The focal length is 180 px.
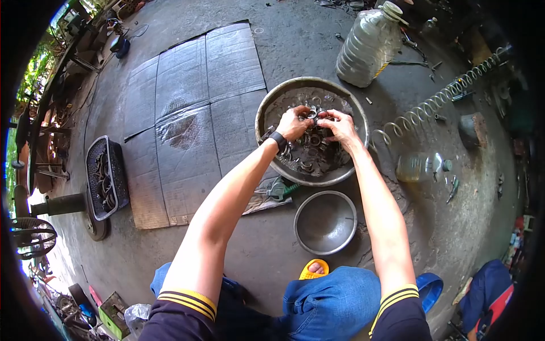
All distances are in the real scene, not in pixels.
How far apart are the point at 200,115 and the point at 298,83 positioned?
13.37 inches

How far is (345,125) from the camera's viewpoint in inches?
15.05

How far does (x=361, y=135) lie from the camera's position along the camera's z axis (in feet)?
1.566

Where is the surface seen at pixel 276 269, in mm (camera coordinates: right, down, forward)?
(7, 332, 530)

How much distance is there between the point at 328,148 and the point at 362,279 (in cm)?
37.0

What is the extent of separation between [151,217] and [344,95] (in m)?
0.805

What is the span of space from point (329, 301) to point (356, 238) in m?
0.365

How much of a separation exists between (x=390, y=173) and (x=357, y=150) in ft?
0.955

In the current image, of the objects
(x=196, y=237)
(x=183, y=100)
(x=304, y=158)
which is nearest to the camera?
(x=196, y=237)

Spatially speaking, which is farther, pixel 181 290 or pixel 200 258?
pixel 200 258

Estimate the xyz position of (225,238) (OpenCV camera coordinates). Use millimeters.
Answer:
(-76, 104, 252)

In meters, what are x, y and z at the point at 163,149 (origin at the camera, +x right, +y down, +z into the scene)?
(-0.404, -0.082, 0.539)

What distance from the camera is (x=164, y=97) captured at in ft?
1.800

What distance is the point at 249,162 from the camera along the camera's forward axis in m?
0.315

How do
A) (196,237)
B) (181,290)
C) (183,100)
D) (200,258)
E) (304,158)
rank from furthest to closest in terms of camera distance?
(183,100), (304,158), (196,237), (200,258), (181,290)

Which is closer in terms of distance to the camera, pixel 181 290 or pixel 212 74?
pixel 181 290

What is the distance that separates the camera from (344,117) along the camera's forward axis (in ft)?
1.326

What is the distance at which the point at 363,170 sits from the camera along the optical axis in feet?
1.101

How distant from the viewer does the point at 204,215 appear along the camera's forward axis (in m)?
0.233

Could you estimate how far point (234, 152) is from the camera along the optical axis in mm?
533

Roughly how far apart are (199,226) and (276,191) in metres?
0.312

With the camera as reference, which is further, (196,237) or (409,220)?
(409,220)

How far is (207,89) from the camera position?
544 millimetres
